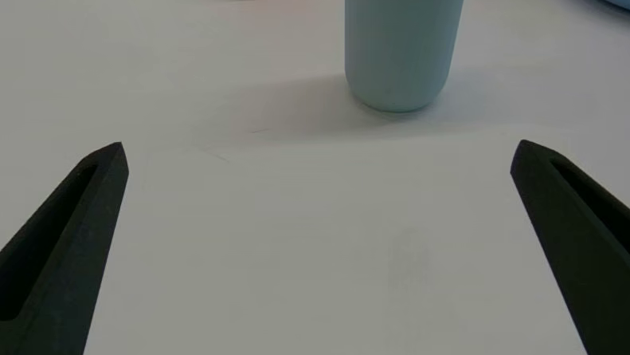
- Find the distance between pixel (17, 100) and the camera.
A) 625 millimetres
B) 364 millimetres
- B
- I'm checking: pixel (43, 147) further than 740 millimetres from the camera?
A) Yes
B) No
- B
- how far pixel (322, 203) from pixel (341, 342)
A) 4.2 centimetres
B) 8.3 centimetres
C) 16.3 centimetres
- B
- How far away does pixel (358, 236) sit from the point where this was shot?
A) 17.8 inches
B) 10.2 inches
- B
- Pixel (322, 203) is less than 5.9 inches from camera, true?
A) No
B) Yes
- A
